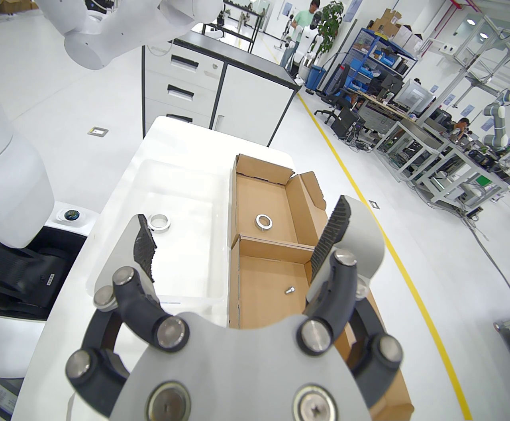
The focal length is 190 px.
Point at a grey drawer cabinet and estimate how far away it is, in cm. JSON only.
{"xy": [187, 92], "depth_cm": 98.2}
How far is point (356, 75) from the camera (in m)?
4.002
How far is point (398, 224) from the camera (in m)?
2.238
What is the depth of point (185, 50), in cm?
83.4
